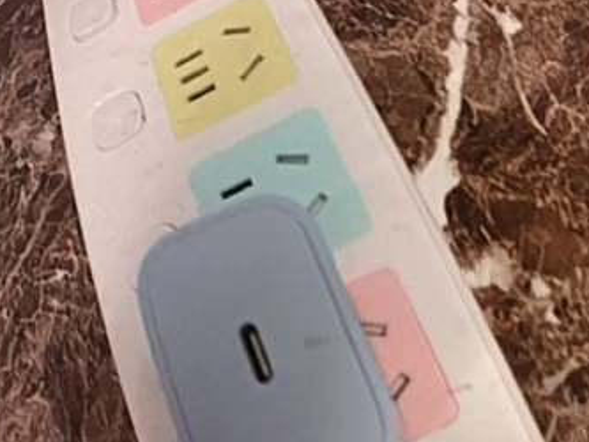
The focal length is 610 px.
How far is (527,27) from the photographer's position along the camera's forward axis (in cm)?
16.1

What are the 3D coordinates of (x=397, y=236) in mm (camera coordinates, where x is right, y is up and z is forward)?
(21, -3, 121)

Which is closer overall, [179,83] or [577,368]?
[577,368]

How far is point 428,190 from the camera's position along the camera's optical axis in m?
0.154

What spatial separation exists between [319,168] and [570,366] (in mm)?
75

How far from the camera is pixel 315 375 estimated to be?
0.074 meters

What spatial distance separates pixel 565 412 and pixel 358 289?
0.194 ft

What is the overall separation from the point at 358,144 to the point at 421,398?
5.5cm

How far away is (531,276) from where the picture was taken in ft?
0.457

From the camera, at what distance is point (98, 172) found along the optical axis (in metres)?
0.149

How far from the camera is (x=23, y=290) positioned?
182mm

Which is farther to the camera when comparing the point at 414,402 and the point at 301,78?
the point at 301,78

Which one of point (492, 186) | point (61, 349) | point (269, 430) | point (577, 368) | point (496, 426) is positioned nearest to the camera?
point (269, 430)

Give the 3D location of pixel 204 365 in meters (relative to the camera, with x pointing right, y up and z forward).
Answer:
(-0.012, -0.019, 0.077)

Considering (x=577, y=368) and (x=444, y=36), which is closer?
(x=577, y=368)

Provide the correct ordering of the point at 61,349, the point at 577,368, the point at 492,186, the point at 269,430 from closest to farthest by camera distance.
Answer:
1. the point at 269,430
2. the point at 577,368
3. the point at 492,186
4. the point at 61,349

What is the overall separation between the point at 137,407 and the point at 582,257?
0.110 m

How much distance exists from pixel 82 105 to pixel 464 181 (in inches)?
4.12

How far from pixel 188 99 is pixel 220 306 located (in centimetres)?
8.2

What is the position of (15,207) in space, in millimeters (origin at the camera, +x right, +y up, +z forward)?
(-96, 4, 194)

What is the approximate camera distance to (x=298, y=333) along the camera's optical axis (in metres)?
0.076

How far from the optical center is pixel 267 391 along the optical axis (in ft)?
0.244

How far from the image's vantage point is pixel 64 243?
0.182 meters
